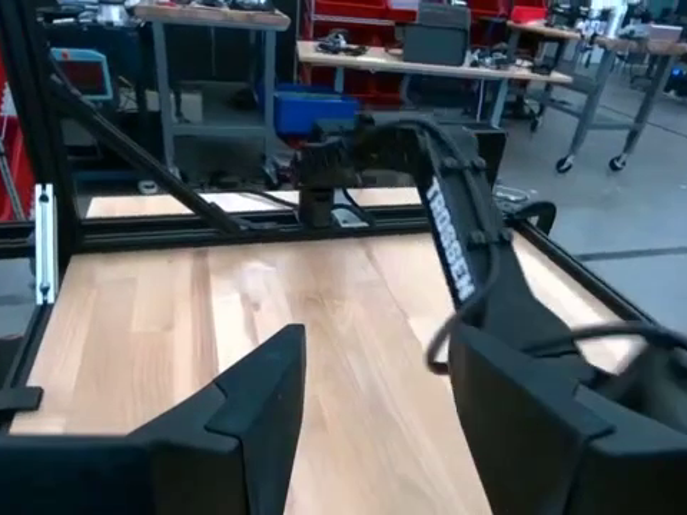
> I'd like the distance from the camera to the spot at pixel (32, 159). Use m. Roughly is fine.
0.6
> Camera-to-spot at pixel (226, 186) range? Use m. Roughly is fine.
2.8
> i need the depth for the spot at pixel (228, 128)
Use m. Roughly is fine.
2.7
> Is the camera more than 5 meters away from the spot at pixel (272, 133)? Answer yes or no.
no
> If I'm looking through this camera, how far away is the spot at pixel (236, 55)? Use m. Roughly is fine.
3.3
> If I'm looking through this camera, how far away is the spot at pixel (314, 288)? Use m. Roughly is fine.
0.6
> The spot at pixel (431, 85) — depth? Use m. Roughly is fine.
3.4
